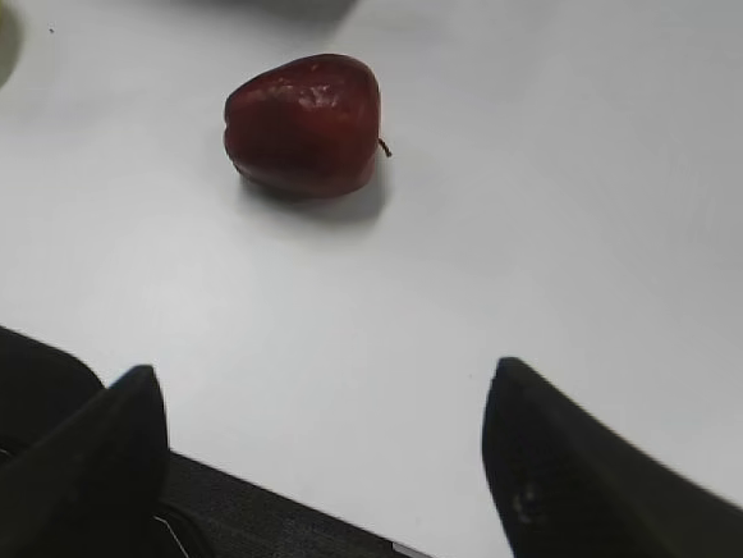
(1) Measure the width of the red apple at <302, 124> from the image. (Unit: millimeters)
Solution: 79 mm
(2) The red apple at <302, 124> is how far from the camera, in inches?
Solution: 12 in
